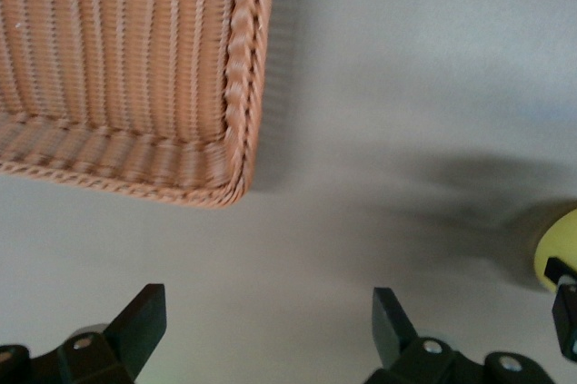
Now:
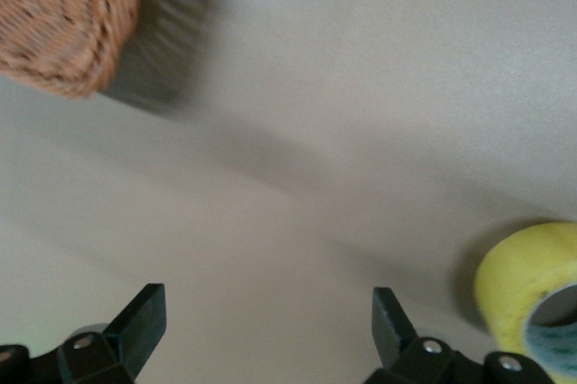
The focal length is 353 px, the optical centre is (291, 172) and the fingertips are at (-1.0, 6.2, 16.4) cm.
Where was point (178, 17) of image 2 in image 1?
[267, 120]
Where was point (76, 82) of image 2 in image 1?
[225, 195]
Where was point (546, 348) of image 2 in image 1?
out of view
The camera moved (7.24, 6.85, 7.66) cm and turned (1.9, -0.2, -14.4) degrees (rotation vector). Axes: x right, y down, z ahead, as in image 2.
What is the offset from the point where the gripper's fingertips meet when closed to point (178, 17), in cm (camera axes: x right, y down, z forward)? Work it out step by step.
Match in image 1: (267, 120)
Lens distortion: small
Corrected for the turn = (267, 120) rotated by (-1.9, 0.2, 14.4) degrees = (280, 128)
Disparity in y = 128 - 17 = 111 px
Pixels from centre = 128 - 172 = -44 px
Depth = (focal length * move down - pixels from centre * move ahead) / disparity = (353 * 6.85 - (-44) * 7.66) / 111 = (2418.05 - (-337.04)) / 111 = 2755.09 / 111 = 24.8 cm
Right of the camera = (x - centre x) * depth / focal length = (178 - 291) * 24.8 / 353 = -7.9 cm
Down from the camera = (y - centre y) * depth / focal length = (17 - 172) * 24.8 / 353 = -10.9 cm
From the fingertips = (right, down, depth) - fingertips = (-7.9, -10.9, 24.8) - (-1.0, 6.2, 16.4) = (-6.9, -17.1, 8.4) cm
Would the fingertips close on that exact spot? no
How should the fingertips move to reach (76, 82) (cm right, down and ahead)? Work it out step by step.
Match in image 1: (225, 195)
Lens distortion: small
Corrected for the turn = (225, 195) rotated by (-1.9, 0.2, 14.4) degrees = (221, 190)
Disparity in x = 221 - 76 = 145 px
Pixels from centre = 221 - 291 = -70 px
Depth = (focal length * move right - pixels from centre * move ahead) / disparity = (353 * 7.24 - (-70) * 7.66) / 145 = (2555.72 - (-536.2)) / 145 = 3091.92 / 145 = 21.3 cm
Right of the camera ≈ -13.1 cm
Down from the camera ≈ -5.6 cm
From the fingertips = (right, down, depth) - fingertips = (-13.1, -5.6, 21.3) - (-1.0, 6.2, 16.4) = (-12.1, -11.8, 4.9) cm
Would the fingertips close on that exact spot? no
